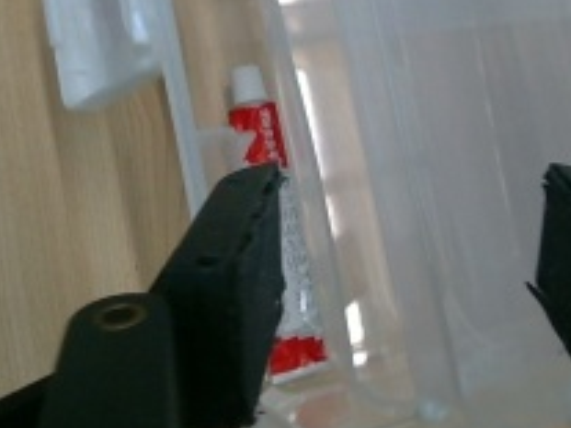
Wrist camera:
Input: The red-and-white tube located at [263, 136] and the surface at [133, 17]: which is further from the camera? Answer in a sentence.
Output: As for the red-and-white tube located at [263, 136] and the surface at [133, 17], the farther away is the red-and-white tube located at [263, 136].
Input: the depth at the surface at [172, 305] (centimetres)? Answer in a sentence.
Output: Relative to the camera, the surface at [172, 305] sits at a depth of 7.6 cm.
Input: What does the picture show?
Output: A close-up view past black gripper fingers shows a red-and-white tube with a white cap and clear plastic containers on a wood-grain surface.
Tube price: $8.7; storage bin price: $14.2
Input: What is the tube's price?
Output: The tube's price is $8.7.
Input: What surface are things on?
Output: They are on a light wood-grain surface.
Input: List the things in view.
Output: In view are a red-and-white tube, clear plastic containers, a whitish translucent item at the upper left, and black gripper fingers.
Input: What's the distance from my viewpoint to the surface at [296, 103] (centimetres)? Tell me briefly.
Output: The depth of the surface at [296, 103] is 26.9 cm.
